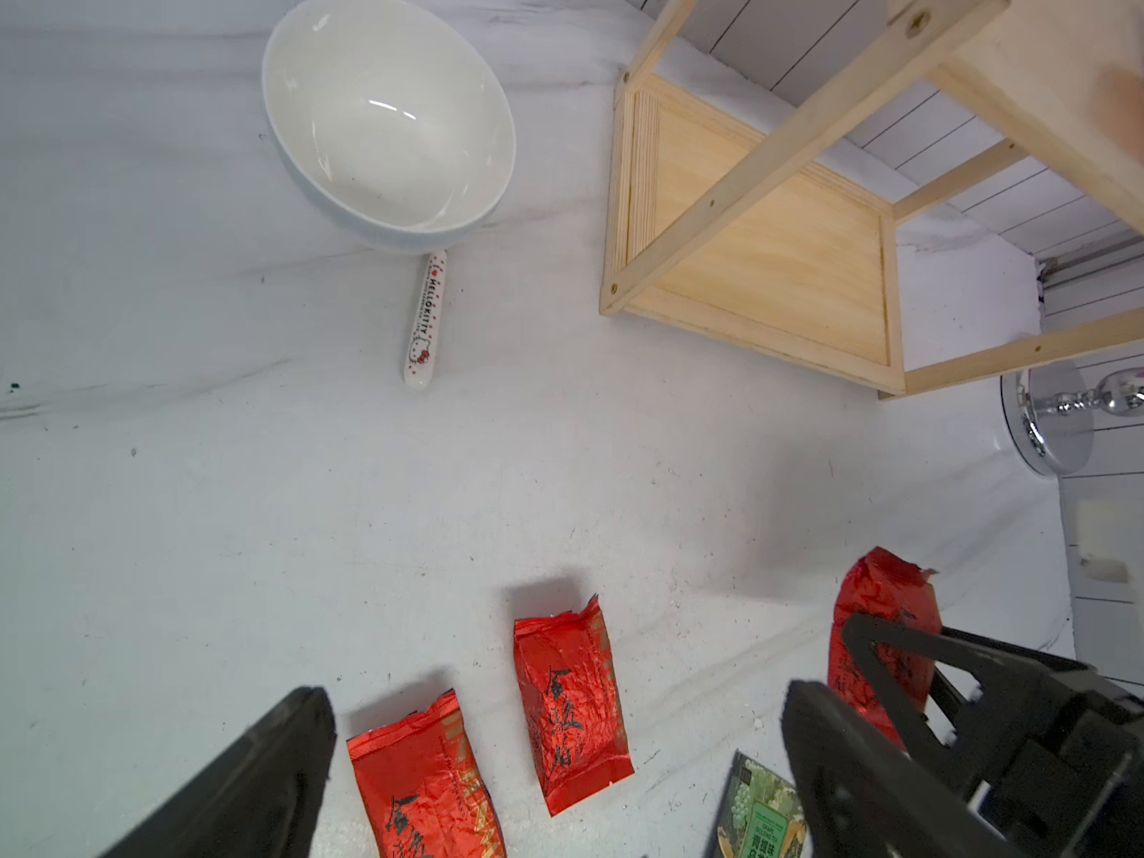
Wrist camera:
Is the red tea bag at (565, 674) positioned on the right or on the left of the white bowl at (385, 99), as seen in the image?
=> right
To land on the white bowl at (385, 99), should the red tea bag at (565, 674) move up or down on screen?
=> up
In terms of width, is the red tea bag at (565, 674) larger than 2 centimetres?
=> yep
